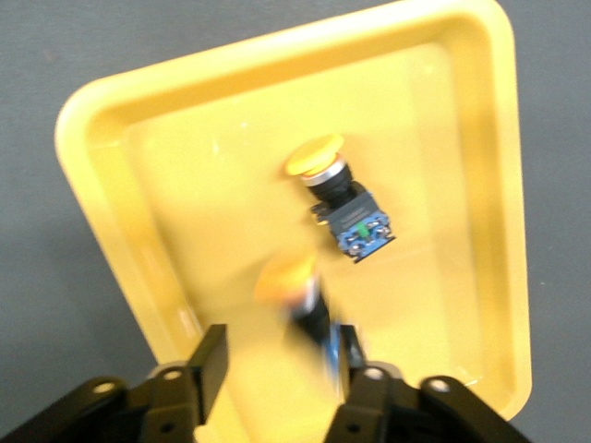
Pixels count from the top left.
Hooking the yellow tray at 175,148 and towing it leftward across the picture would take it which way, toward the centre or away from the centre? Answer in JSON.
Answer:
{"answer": "away from the centre"}
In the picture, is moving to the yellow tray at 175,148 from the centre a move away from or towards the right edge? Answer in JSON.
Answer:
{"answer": "away from"}
